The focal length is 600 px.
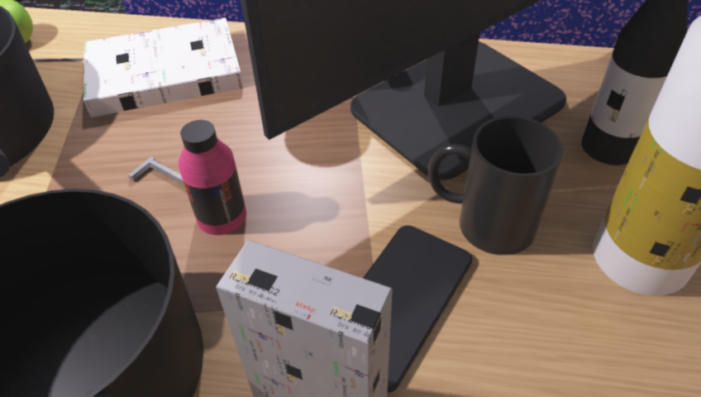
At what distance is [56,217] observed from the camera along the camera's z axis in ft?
1.638

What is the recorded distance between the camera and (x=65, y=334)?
0.520 meters

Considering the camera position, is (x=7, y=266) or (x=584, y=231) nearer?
(x=7, y=266)

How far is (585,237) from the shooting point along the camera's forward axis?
58.2cm

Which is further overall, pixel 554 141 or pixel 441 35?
pixel 441 35

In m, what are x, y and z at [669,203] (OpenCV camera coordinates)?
(0.244, 0.003, 0.459)

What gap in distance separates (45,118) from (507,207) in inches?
20.99

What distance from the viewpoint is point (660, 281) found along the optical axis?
521 millimetres

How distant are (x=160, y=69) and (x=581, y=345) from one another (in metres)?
0.565

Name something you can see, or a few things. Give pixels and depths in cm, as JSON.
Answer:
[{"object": "bottle", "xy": [211, 179], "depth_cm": 53.8}, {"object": "monitor", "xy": [380, 45], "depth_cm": 56.1}, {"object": "book", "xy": [159, 67], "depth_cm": 74.3}, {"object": "mug", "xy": [497, 193], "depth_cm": 51.3}]

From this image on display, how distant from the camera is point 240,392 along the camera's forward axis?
0.486m

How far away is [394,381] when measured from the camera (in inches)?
18.90

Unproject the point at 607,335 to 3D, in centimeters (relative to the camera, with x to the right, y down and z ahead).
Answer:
(21.9, 11.7, 51.2)

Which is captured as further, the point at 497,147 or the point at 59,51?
the point at 59,51

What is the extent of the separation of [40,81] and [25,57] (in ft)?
0.140

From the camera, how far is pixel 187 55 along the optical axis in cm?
75.8

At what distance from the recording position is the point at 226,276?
1.136 feet

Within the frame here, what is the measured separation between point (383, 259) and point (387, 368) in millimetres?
164
